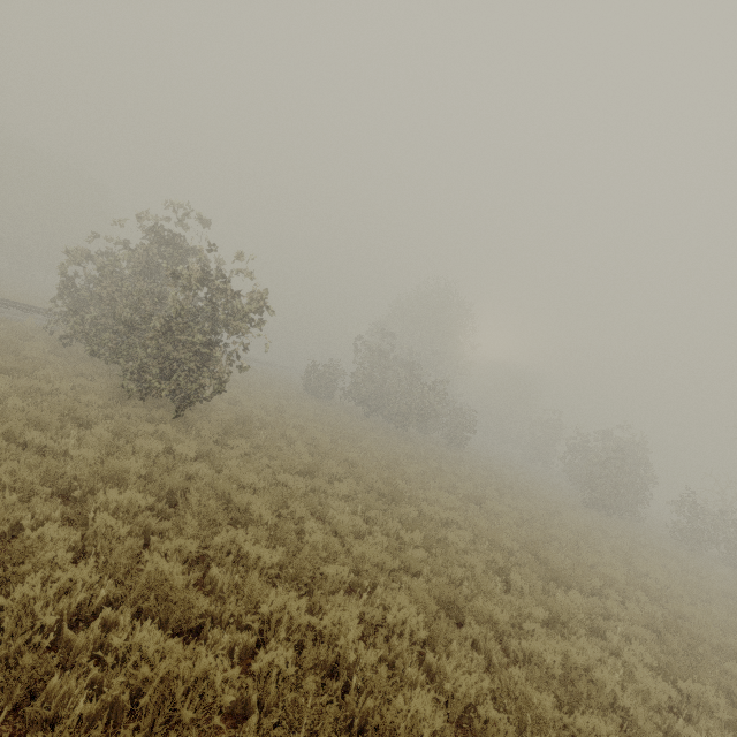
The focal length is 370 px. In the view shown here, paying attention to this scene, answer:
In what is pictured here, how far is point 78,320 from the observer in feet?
42.2

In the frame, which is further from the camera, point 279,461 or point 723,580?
point 723,580

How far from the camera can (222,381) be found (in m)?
11.5

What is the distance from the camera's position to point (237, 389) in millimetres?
19953

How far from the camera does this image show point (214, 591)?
5184 millimetres

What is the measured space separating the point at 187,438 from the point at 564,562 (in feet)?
39.5

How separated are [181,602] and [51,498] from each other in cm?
368

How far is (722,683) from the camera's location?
719 centimetres

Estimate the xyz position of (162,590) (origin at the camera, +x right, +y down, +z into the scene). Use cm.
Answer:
(-250, 270, 449)

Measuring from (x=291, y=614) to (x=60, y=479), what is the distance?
4.63 metres

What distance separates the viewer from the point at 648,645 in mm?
7516

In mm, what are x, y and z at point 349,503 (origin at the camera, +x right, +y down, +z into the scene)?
(-505, 3597, 9797)

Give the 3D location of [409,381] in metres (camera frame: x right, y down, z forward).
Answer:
(3.29, 1.07, 29.64)

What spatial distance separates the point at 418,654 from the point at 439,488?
10872 mm

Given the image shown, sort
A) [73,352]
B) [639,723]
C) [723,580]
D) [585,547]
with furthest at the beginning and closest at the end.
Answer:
[723,580] → [73,352] → [585,547] → [639,723]

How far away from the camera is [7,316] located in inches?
690

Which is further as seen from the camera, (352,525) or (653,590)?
(653,590)

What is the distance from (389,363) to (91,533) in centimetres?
2637

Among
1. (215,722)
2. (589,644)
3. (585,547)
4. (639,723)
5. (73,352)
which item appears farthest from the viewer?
(73,352)

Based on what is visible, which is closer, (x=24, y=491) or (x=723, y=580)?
(x=24, y=491)
